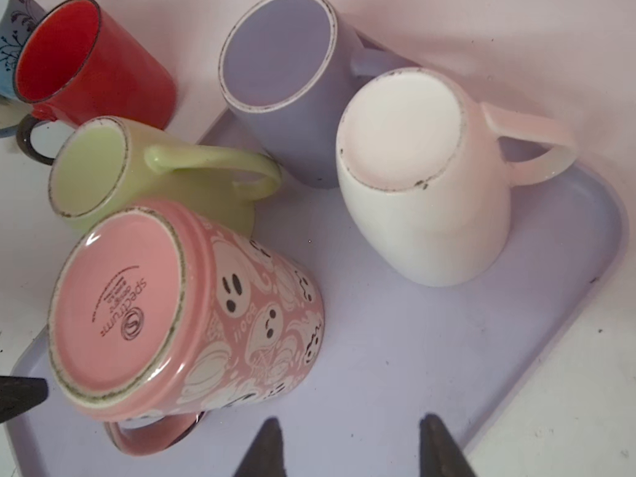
(1) Of the red mug at 86,72 and the glossy pink mug at 184,318, is the red mug at 86,72 the one that isn't nearer the camera?
Solution: yes
(2) Suppose the lens is sharp at the distance of the red mug at 86,72. Is the glossy pink mug at 184,318 blurry from being behind the focus or in front of the focus?
Solution: in front of the focus
(3) In the unaltered camera image, is the red mug at 86,72 to the right or left of the gripper?
Solution: left
(4) Moving the red mug at 86,72 the greatest distance sideways to touch a side border, which border, right or left, would it touch?
Solution: right
(5) If the photo were flipped upside down, which of the glossy pink mug at 184,318 or the red mug at 86,72 would end up nearer the bottom edge?
Solution: the red mug
(6) If this photo were rotated 90 degrees counterclockwise, would the lilac tray at 422,349 end up nearer the top or bottom?
Solution: top
